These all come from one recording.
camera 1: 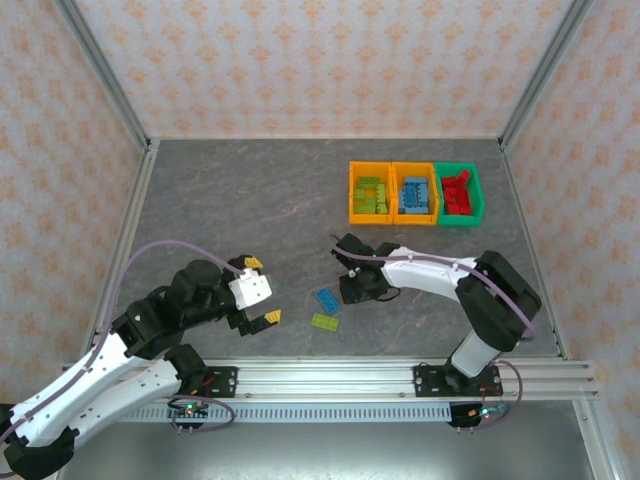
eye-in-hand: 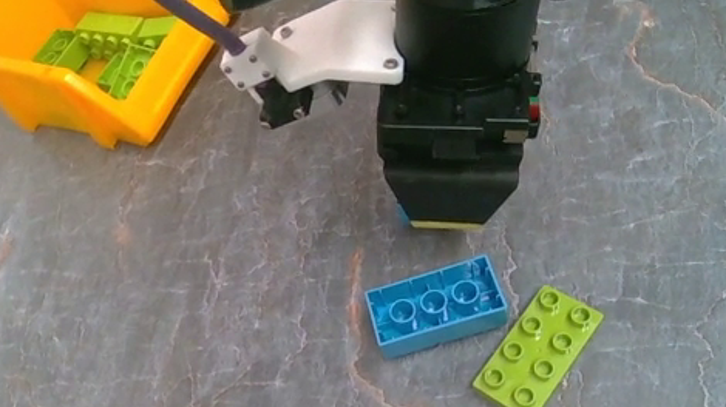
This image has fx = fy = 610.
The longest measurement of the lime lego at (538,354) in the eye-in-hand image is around 6.4 cm.
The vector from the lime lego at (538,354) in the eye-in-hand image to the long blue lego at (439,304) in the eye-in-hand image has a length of 5.3 cm.
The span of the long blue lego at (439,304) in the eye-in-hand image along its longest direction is 6.5 cm.
